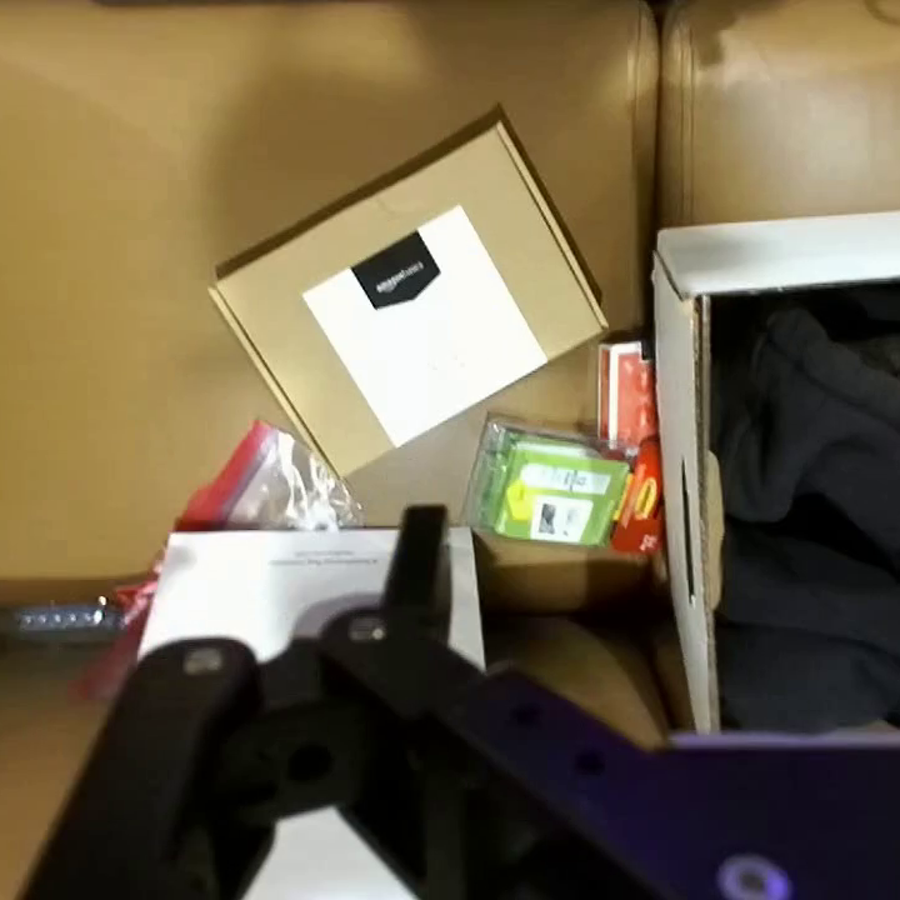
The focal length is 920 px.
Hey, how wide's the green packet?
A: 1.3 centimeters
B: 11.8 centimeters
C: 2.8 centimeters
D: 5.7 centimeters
B: 11.8 centimeters
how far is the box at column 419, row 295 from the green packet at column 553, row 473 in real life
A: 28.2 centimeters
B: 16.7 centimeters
B: 16.7 centimeters
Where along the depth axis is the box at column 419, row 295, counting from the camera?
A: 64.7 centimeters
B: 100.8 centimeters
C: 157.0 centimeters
A: 64.7 centimeters
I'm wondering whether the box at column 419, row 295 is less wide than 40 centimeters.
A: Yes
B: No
A: Yes
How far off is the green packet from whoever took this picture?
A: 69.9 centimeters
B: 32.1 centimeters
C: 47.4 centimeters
A: 69.9 centimeters
